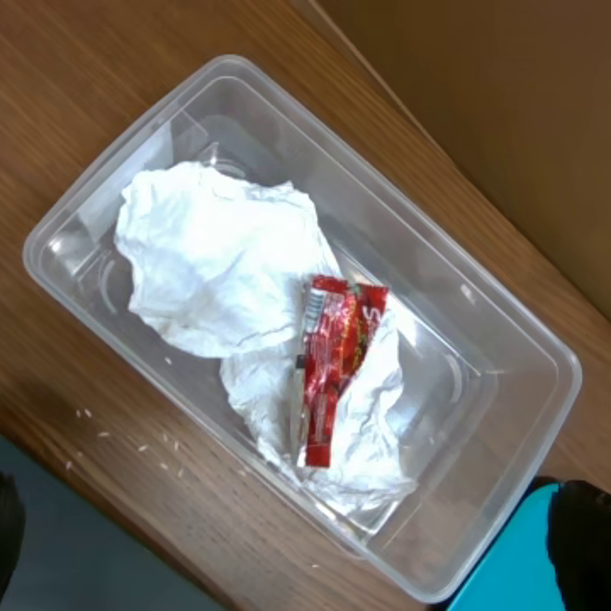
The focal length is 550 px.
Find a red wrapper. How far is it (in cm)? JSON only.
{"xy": [345, 306], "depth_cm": 40.1}
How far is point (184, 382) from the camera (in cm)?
40.3
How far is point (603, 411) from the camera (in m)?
0.483
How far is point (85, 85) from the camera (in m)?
0.427
